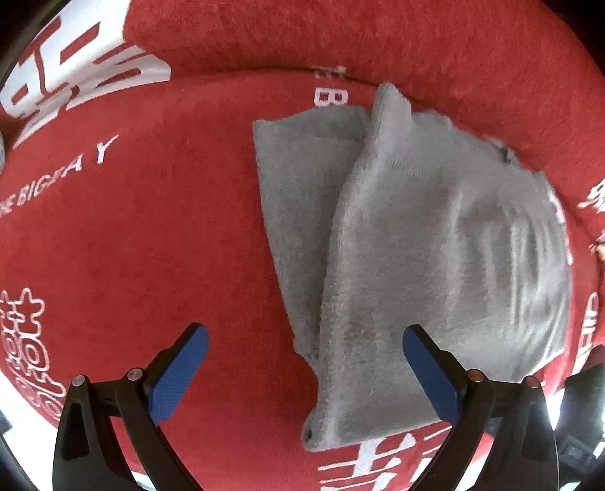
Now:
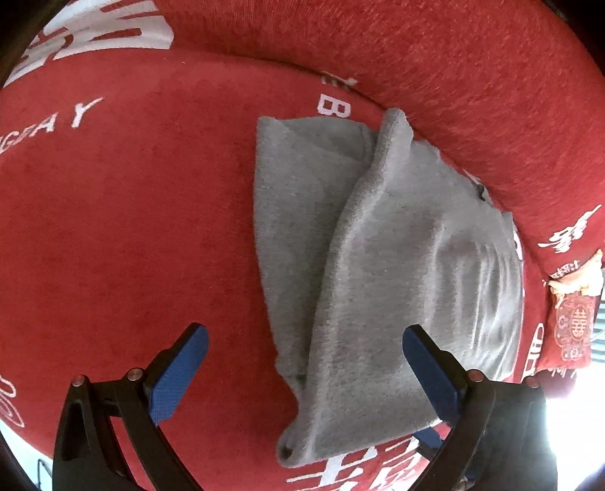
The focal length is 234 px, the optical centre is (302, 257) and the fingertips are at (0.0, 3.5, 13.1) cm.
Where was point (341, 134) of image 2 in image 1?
[338, 119]
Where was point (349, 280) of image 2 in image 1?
[357, 256]
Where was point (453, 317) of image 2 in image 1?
[485, 289]
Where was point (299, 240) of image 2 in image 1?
[306, 223]
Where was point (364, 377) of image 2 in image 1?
[386, 355]
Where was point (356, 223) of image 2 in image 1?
[355, 198]
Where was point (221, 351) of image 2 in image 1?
[245, 336]
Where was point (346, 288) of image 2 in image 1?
[353, 264]
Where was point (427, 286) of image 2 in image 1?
[448, 256]
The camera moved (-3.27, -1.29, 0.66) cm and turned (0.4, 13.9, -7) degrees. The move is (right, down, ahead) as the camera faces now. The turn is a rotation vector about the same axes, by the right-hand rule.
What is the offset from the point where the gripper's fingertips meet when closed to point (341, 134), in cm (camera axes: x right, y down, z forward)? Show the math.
Same point in image 1: (338, 119)
Lens distortion: large, but it has little effect on this depth
Corrected for the turn = (338, 119) rotated by (-0.4, -13.9, 7) degrees = (297, 125)
Disparity in x = 297 - 341 = -44 px
Pixels from centre = 297 - 302 = -5 px
Depth = (focal length · move right - pixels from centre · move ahead) / disparity = (234 · (-3.27) - (-5) · 0.66) / (-44) = (-765.18 - (-3.3)) / (-44) = -761.88 / (-44) = 17.3 cm
Right of the camera ≈ 3.2 cm
Down from the camera ≈ -10.2 cm
Offset = (right, down, depth) - fingertips = (3.2, -10.2, 17.3) - (0.0, 3.5, 13.1) = (3.2, -13.7, 4.2) cm
Between the fingers? no
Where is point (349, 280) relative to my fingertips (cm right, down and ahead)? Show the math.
Same point in image 1: (357, 256)
Lens distortion: small
Corrected for the turn = (357, 256) rotated by (-0.4, -13.9, 7) degrees = (299, 261)
Disparity in x = 299 - 349 = -50 px
Pixels from centre = 299 - 302 = -3 px
Depth = (focal length · move right - pixels from centre · move ahead) / disparity = (234 · (-3.27) - (-3) · 0.66) / (-50) = (-765.18 - (-1.98)) / (-50) = -763.2 / (-50) = 15.3 cm
Right of the camera = (x - centre x) · depth / focal length = (349 - 302) · 15.3 / 234 = 3.1 cm
Down from the camera = (y - centre y) · depth / focal length = (280 - 257) · 15.3 / 234 = 1.5 cm
Offset = (right, down, depth) - fingertips = (3.1, 1.5, 15.3) - (0.0, 3.5, 13.1) = (3.1, -2.0, 2.2) cm
Between the fingers? no
